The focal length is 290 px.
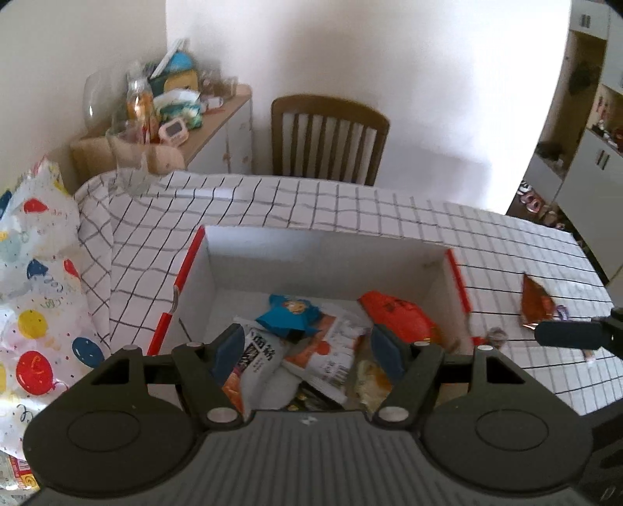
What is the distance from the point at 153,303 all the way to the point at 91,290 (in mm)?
110

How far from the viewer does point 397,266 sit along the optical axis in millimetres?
314

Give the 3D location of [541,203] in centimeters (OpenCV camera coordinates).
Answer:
(209.9, -49.9, 195.5)

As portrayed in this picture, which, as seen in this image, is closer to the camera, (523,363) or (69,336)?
(69,336)

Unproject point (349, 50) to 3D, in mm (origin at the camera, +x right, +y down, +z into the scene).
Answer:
(144, -729, 822)

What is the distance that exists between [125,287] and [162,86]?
616 millimetres

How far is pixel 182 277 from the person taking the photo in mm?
243

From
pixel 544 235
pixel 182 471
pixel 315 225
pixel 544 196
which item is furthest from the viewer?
pixel 544 196

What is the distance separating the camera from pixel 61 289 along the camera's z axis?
24.6 cm

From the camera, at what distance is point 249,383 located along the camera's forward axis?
0.799 feet

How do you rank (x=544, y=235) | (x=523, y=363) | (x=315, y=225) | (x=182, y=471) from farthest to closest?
(x=544, y=235) → (x=315, y=225) → (x=523, y=363) → (x=182, y=471)

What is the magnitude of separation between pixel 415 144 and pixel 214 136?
784 millimetres

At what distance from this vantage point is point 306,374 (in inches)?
10.81

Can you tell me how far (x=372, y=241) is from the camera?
29.8cm

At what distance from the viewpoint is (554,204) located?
1869 millimetres

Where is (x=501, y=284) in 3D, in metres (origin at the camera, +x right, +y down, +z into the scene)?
(0.316, 0.042, 0.399)

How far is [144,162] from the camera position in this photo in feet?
1.616

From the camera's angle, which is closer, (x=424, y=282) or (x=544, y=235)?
(x=424, y=282)

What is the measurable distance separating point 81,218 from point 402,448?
1.836 ft

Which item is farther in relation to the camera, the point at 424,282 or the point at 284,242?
the point at 424,282

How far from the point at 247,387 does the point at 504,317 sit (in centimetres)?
36.3

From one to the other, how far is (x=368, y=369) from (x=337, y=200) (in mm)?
326

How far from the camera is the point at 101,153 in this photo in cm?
49.3
